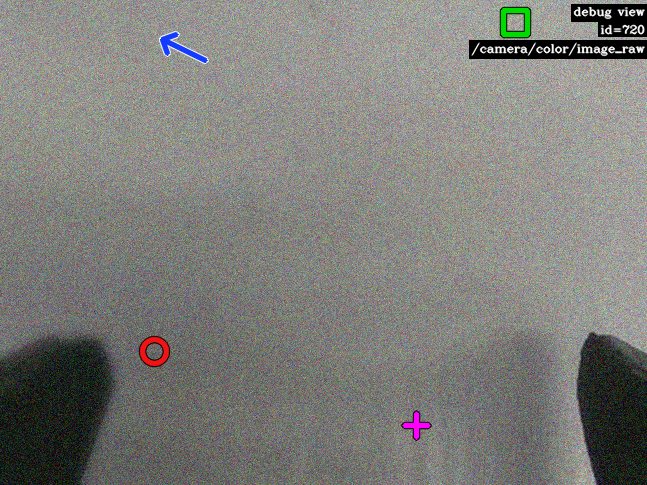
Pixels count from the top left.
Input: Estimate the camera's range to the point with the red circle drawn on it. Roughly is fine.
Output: about 180 millimeters
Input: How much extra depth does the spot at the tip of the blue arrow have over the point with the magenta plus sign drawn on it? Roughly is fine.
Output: about 28 millimeters
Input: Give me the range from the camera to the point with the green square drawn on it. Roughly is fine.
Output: about 205 millimeters
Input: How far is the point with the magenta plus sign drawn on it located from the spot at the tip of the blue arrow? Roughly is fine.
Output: about 108 millimeters
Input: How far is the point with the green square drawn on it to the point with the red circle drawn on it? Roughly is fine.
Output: about 115 millimeters
